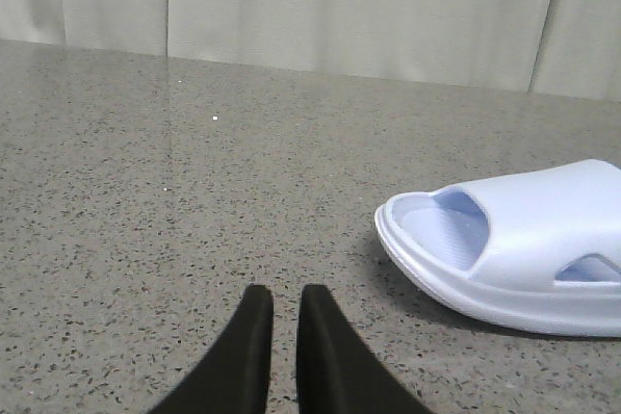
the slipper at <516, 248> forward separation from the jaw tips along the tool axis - 101 millimeters
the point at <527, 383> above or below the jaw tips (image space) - Below
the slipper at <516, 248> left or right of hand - Right
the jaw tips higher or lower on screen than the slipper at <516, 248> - Lower
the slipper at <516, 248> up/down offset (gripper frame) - Down by 37 millimeters
